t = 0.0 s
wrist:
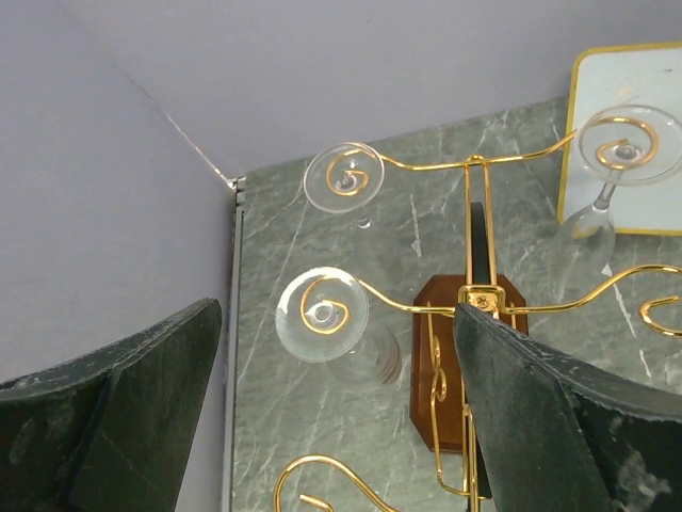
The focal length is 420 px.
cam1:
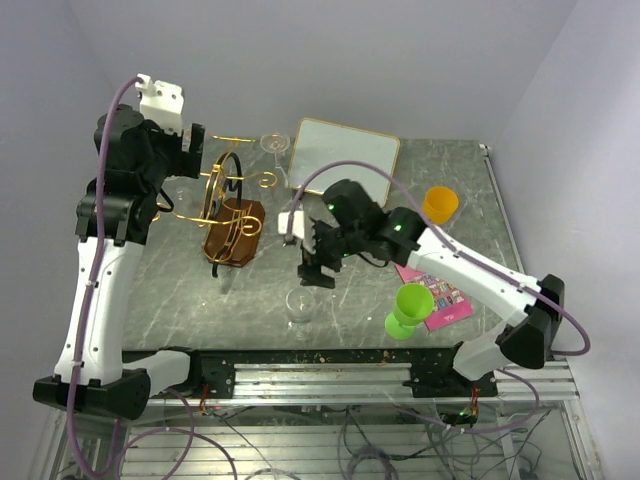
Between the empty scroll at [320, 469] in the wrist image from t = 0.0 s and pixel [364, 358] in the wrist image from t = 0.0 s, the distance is 214 mm.
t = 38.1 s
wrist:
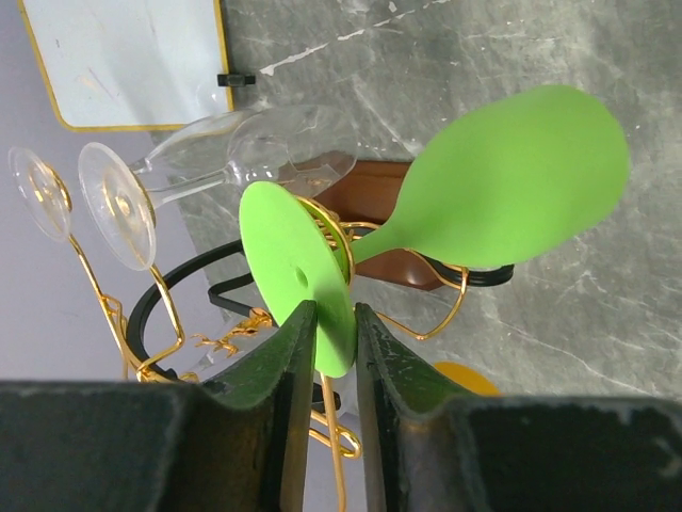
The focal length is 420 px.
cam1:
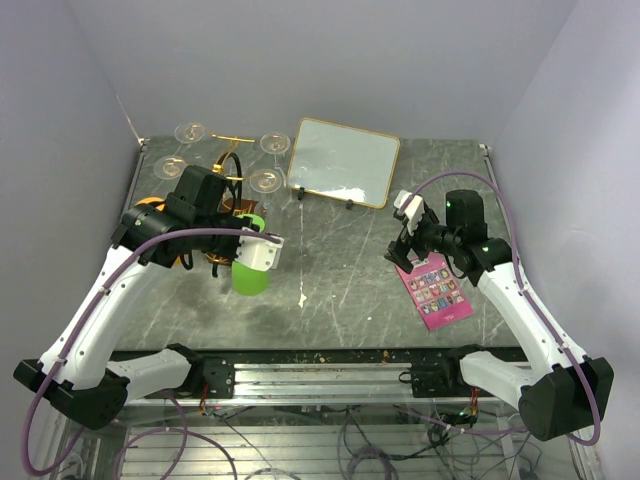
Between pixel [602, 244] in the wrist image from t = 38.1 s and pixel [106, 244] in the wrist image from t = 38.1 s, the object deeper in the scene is pixel [106, 244] in the wrist image from t = 38.1 s.
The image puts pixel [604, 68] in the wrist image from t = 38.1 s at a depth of 293 mm.
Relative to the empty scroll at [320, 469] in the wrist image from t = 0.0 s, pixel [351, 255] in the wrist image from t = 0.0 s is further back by 111 mm.
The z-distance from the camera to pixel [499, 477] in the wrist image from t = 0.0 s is 107 mm.
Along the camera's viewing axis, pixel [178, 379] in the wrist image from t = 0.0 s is 111 mm out.
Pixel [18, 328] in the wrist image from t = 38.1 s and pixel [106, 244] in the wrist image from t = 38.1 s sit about 151 mm from each other.
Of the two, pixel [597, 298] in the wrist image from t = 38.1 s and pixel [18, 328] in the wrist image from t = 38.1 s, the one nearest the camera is pixel [597, 298] in the wrist image from t = 38.1 s.
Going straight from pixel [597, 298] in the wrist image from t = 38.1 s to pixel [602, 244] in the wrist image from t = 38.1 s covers 51 mm.
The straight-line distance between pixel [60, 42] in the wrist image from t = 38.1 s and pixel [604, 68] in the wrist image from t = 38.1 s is 527 mm.
